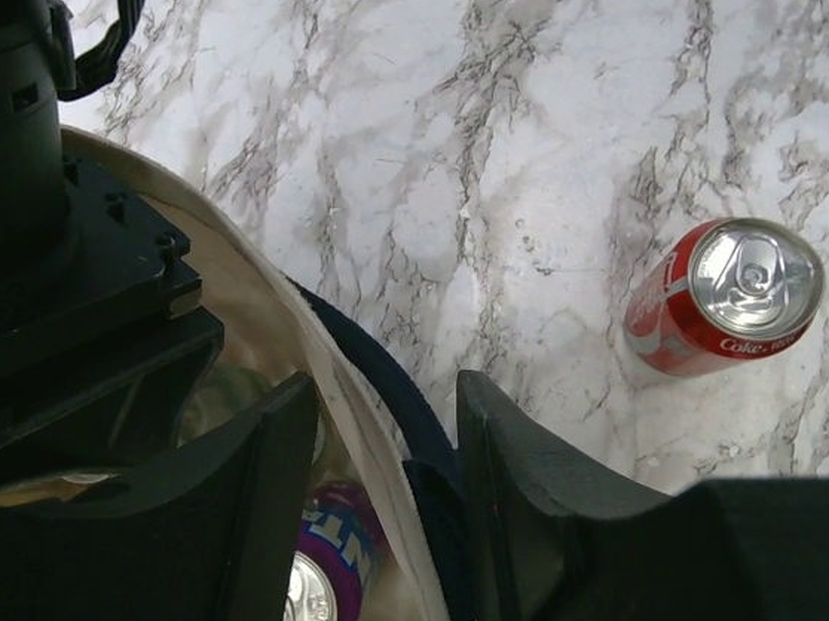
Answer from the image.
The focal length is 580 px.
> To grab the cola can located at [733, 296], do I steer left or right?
right
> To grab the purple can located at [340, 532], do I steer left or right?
left
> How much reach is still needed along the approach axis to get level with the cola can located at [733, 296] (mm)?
78
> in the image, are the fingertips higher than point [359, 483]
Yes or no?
Yes.
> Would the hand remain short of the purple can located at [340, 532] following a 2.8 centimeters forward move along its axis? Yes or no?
No.
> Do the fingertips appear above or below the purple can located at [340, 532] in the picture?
Above.
